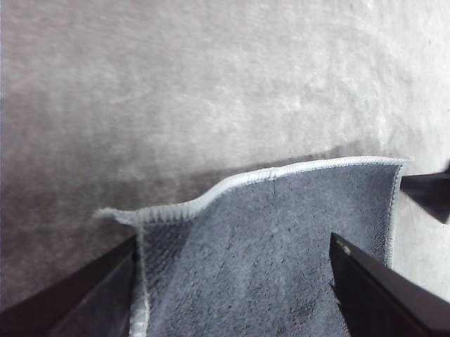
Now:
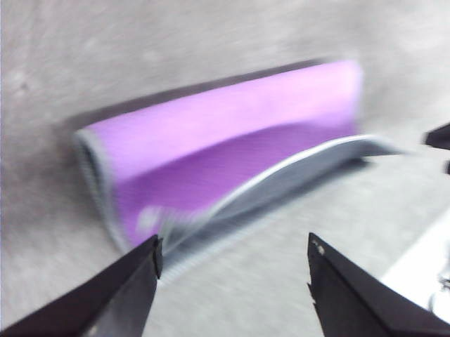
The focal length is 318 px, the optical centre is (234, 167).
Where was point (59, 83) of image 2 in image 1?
out of view
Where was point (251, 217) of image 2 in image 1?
out of view
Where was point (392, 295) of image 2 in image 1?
on the gripper
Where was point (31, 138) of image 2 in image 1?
out of view
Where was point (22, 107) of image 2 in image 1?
out of view
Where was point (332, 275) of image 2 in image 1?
on the gripper
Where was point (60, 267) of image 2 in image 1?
out of view
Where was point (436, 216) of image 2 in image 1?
out of view
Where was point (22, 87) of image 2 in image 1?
out of view
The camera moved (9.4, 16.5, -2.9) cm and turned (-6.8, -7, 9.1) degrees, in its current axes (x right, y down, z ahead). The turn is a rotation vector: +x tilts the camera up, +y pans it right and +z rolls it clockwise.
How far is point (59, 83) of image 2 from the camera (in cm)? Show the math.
Same point in image 1: out of view, so can't triangulate
Estimated depth: about 17.1 cm
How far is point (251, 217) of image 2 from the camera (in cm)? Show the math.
Same point in image 1: out of view, so can't triangulate
Estimated depth: about 23.7 cm
